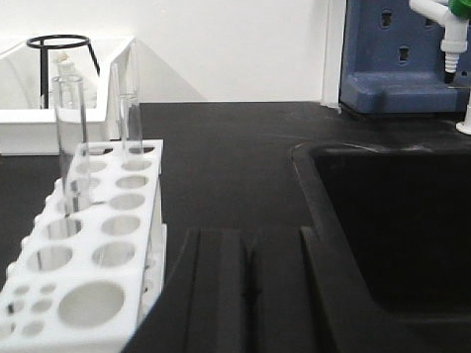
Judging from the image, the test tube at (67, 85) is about 8.5 cm long.
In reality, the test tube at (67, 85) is 1.6 cm wide.
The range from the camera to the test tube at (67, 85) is 28.9 cm.
